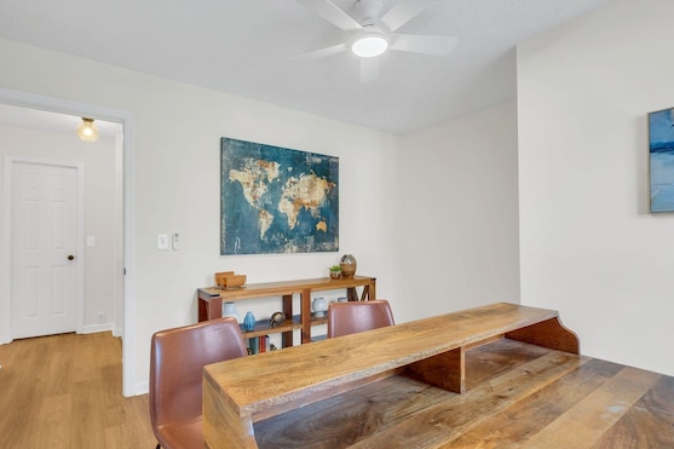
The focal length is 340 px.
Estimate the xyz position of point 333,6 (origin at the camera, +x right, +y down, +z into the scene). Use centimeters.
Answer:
(-2, -98, 156)

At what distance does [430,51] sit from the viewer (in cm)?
197

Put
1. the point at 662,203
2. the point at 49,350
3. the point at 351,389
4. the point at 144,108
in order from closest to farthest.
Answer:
the point at 351,389
the point at 662,203
the point at 144,108
the point at 49,350

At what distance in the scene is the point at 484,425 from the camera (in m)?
0.92

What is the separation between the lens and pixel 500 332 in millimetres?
1246

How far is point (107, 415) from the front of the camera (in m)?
2.18

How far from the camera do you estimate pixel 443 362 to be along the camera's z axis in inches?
44.7

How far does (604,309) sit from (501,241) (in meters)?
1.39

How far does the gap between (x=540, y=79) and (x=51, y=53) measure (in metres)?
3.19

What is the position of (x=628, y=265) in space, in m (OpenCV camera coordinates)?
(1.52, 0.22, 1.82)

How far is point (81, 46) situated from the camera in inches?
87.1

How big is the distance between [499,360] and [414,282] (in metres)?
2.64

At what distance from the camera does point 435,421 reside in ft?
3.06

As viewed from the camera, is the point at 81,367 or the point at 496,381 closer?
the point at 496,381

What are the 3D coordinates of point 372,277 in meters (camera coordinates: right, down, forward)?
(0.37, 0.57, 3.62)

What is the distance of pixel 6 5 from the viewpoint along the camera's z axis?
1819 mm

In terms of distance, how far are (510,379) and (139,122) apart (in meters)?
2.84

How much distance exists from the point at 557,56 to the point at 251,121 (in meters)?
2.32

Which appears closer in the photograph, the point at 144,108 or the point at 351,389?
the point at 351,389

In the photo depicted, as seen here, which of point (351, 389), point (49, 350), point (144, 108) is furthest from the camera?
point (49, 350)

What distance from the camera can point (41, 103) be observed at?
2224 mm

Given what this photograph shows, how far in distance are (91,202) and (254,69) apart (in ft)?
10.1
